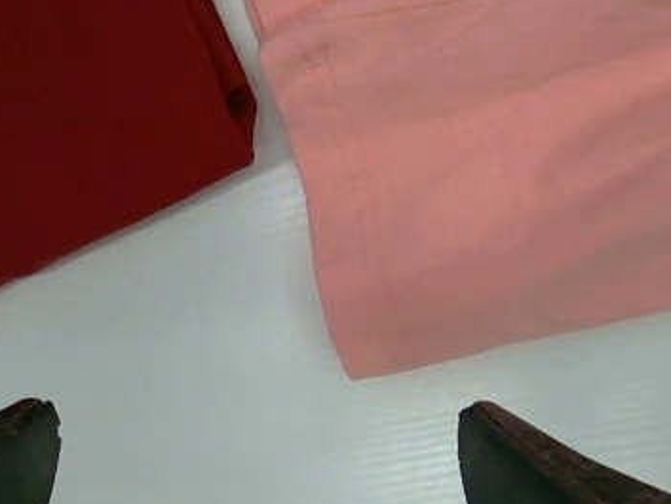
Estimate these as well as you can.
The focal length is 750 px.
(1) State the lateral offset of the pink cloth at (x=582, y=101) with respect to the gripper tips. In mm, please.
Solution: For the pink cloth at (x=582, y=101): 105 mm to the right.
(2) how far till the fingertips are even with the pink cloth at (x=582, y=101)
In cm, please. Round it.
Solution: About 13 cm.
